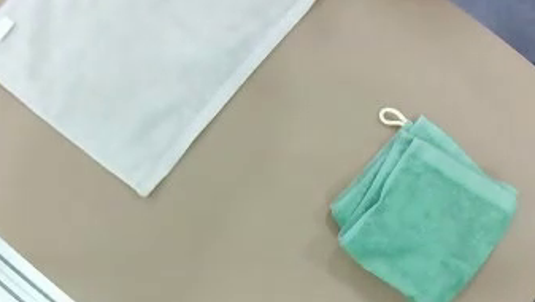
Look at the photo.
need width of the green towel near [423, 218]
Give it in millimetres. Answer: 175mm
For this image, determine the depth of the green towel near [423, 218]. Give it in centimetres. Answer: 64cm
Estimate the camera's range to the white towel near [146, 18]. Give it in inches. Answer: 27in
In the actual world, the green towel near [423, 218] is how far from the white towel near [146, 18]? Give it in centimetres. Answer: 42cm
